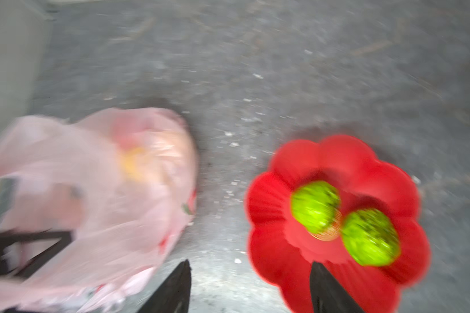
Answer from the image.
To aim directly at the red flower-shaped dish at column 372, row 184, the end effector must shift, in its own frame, down.
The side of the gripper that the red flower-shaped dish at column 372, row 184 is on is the right.
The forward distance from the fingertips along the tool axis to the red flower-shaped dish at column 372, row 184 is 189 mm.
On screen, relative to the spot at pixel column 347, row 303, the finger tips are higher.
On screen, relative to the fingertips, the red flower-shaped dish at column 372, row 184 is higher.
